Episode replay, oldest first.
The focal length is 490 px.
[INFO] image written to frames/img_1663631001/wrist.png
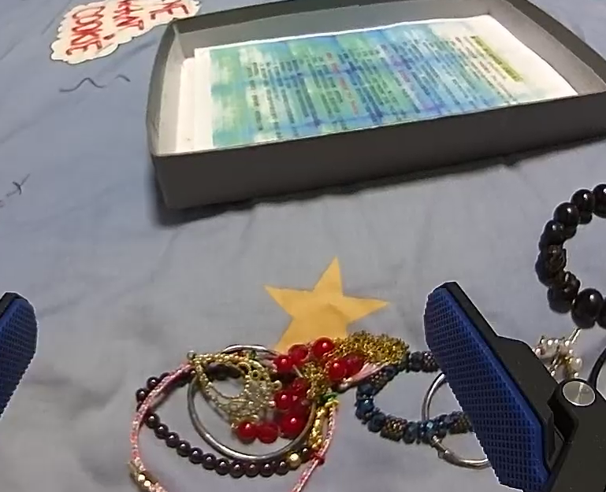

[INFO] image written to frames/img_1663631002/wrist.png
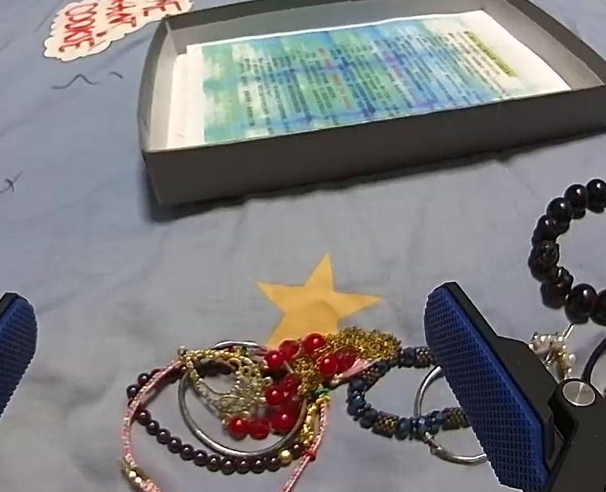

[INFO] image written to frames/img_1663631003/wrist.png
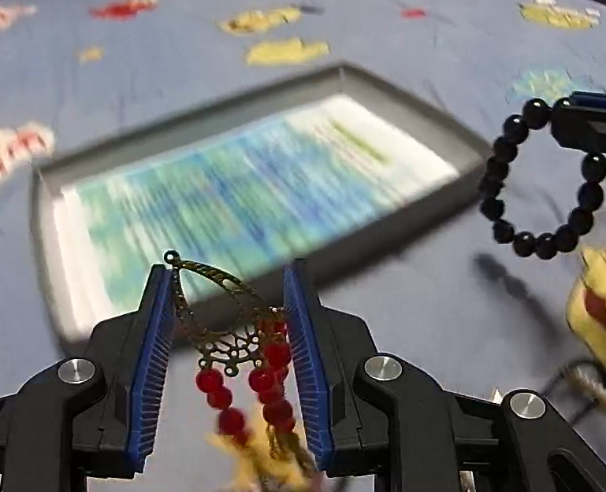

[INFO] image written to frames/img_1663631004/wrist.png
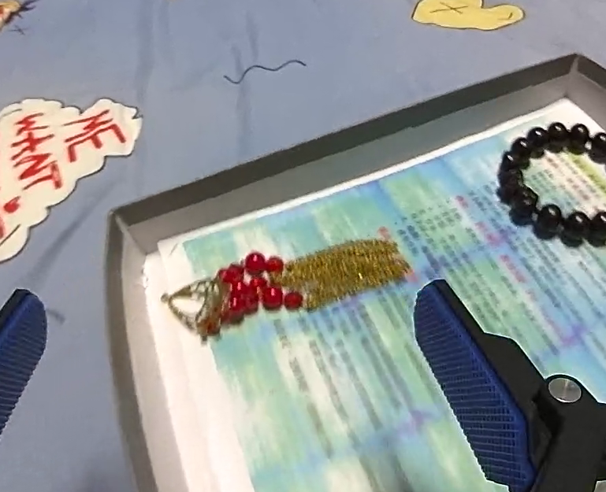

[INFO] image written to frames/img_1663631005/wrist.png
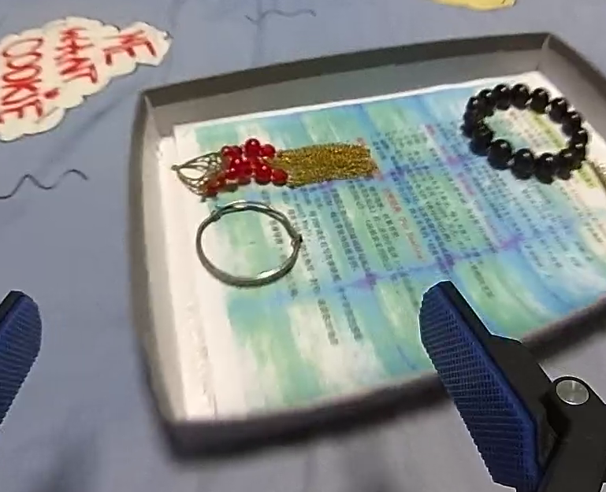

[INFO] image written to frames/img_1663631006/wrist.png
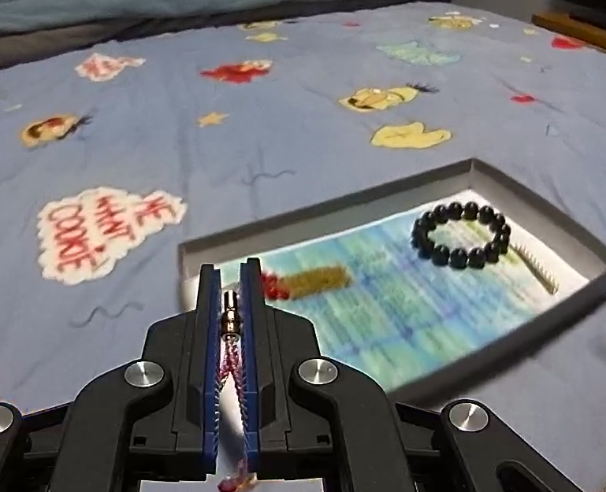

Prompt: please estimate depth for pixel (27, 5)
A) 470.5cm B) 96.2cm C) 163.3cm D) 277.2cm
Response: B)

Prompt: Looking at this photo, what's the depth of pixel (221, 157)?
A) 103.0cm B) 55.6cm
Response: B)

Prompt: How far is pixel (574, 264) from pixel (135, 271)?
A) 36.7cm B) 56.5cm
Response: A)

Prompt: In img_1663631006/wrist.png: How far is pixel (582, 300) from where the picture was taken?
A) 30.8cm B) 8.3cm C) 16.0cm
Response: A)

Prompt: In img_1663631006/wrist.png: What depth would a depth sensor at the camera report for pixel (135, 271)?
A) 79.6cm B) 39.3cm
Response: B)

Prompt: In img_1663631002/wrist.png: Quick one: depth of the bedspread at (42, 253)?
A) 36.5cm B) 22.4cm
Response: B)

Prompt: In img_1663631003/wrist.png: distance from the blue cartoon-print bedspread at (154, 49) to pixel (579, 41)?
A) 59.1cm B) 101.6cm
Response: A)

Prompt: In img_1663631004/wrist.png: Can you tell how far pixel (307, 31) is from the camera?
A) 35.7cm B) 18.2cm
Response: A)

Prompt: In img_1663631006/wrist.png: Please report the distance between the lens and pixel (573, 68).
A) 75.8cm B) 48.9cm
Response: A)

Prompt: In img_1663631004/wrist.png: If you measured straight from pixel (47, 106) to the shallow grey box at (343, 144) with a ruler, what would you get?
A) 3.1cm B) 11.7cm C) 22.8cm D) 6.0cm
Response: C)

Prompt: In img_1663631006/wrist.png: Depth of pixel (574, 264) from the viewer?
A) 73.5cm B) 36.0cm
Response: B)

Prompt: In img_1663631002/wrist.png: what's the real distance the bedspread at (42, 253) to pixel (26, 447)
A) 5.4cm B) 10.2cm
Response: B)

